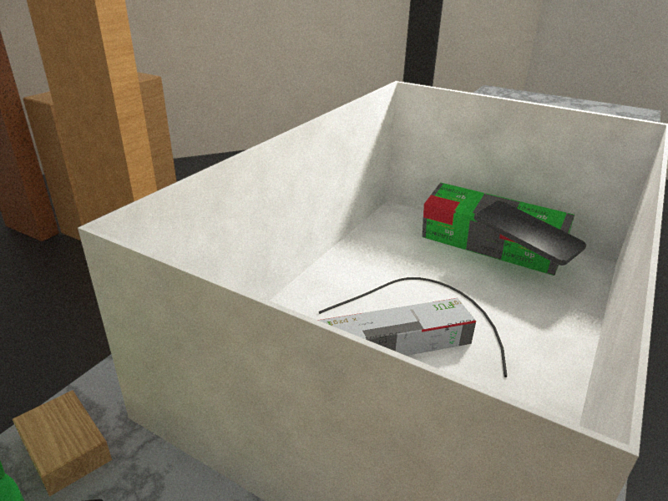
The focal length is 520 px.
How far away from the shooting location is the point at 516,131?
30.91 inches

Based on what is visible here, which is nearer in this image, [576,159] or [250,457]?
[250,457]

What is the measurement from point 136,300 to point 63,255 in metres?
1.895

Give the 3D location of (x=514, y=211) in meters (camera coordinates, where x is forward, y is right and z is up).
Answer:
(0.755, 0.265, 0.057)

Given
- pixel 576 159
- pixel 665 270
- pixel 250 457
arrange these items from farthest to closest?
pixel 665 270 > pixel 576 159 > pixel 250 457

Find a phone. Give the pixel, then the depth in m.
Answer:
(531,232), 0.713 m

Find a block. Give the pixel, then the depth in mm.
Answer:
[62,442], 463 mm

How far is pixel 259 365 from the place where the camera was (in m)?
0.363

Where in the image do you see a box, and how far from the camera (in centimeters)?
[412,326], 59.4 centimeters

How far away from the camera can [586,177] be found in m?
0.762

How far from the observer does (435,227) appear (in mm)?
821

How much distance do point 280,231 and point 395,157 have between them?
335 mm

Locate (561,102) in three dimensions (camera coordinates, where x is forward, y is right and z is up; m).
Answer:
(1.599, 0.706, 0.460)

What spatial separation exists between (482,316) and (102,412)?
46.2 centimetres

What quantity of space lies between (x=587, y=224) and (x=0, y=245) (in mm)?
2210

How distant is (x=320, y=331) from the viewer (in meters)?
0.314

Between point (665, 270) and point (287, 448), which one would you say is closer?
point (287, 448)

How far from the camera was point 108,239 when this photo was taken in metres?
0.394

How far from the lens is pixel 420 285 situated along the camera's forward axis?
2.397 ft

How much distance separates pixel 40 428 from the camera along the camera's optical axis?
1.556 feet
